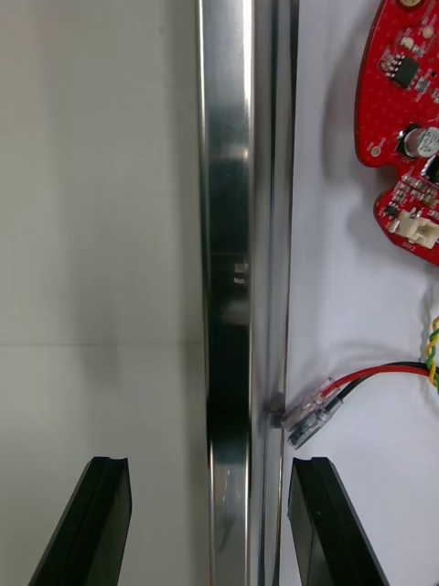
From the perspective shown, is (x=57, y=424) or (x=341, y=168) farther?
(x=57, y=424)

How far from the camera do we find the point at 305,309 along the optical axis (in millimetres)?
109

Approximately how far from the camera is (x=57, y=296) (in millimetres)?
114

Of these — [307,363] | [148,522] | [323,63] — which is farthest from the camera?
[148,522]

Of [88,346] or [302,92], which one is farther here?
[88,346]

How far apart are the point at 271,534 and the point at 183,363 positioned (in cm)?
7.1

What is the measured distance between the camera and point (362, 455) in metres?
0.12

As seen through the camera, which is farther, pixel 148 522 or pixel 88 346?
pixel 148 522

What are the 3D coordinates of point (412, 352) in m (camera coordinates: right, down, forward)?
(0.063, 0.019, 0.112)

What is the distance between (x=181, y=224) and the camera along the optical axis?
106mm

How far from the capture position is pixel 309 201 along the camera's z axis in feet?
0.33

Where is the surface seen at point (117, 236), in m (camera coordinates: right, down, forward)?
(-0.028, -0.017, 0.108)

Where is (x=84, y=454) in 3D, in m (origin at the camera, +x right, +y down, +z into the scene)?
(-0.047, 0.060, 0.132)

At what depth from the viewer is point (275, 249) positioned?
3.77 inches

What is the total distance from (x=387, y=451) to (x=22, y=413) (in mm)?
129

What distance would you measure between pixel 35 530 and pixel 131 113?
0.16 meters

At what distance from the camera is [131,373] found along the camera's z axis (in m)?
0.12

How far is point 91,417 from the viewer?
0.13 metres

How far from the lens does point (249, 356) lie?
8.6 cm

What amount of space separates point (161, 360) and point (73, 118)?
0.250 feet

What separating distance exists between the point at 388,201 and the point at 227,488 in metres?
0.09

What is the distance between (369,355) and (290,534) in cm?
7.9

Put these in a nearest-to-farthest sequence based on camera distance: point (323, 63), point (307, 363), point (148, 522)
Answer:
point (323, 63) → point (307, 363) → point (148, 522)
